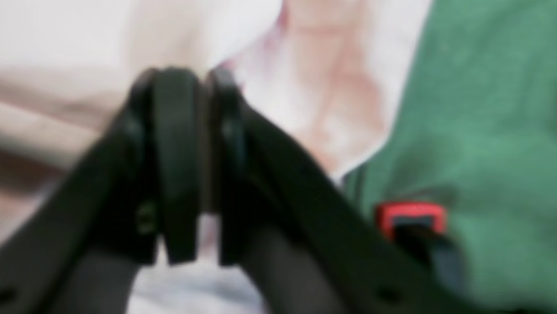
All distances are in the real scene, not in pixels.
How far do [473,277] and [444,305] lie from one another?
0.589 ft

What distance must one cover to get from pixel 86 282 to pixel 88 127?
76 millimetres

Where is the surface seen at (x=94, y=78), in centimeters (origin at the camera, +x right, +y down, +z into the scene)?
(-5.5, -2.3, 13.0)

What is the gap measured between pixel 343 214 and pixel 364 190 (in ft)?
0.417

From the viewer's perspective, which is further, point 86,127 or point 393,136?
point 393,136

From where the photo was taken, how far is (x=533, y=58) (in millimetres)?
226

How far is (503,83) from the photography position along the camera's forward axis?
221 mm

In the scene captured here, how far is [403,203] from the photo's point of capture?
0.207 metres

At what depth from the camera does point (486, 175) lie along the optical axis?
22.3 centimetres

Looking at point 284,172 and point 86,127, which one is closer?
point 284,172

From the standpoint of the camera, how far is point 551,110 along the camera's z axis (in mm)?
234

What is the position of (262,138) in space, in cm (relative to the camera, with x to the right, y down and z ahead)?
(-0.3, -0.4, 9.1)

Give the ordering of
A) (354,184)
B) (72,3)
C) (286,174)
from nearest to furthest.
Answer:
(286,174) → (72,3) → (354,184)

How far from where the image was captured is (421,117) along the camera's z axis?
0.207m

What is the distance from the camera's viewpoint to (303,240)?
0.233 feet

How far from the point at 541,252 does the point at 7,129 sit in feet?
0.780

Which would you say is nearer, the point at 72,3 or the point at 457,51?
the point at 72,3

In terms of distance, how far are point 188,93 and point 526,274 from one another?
8.14 inches

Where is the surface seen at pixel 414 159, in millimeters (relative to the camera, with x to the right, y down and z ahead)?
(56, 1, 208)

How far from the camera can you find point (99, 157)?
0.270 feet

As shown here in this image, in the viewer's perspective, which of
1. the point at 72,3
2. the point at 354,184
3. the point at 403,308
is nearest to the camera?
the point at 403,308

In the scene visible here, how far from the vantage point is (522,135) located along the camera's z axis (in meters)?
0.229

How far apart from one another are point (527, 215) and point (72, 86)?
0.209 meters
